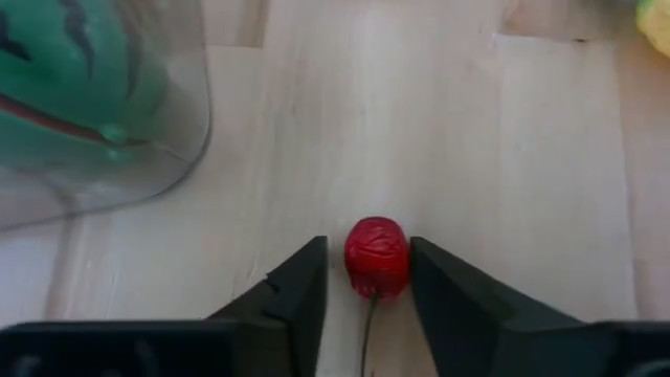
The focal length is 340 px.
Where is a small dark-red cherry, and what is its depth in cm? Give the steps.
Pixel: (377, 254)
Opposite edges: (376, 217), (376, 298)
Size in the image = 298 − 217 = 81 px
Real size ≈ 2.4 cm
Distance from the camera = focal length × real size ÷ size in the image = 340 × 2.4 ÷ 81 = 10.1 cm
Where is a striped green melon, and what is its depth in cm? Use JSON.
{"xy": [62, 72], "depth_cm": 7.0}
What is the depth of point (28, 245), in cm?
11.5
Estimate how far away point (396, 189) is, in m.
0.116
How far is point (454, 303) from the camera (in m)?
0.073
